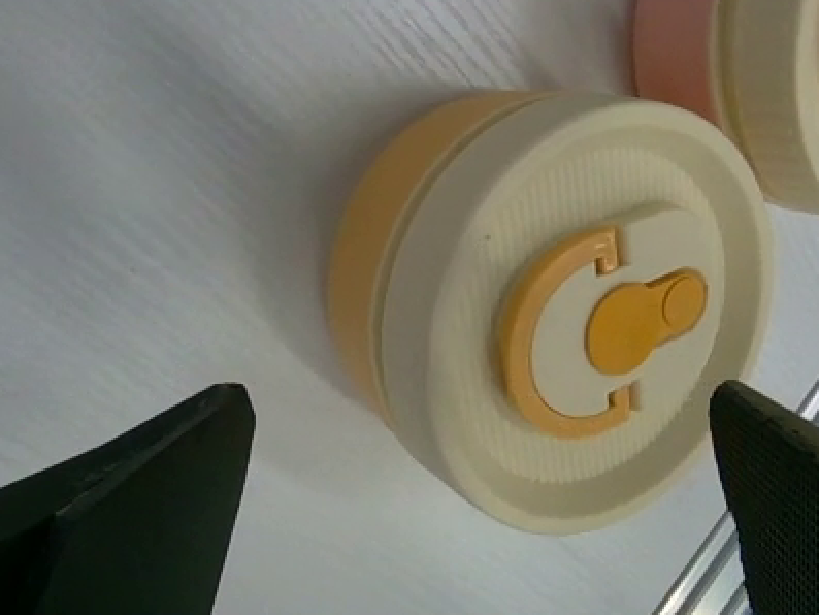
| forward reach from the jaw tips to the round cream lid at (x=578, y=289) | 0.047 metres. |
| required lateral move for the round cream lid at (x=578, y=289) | Right. |
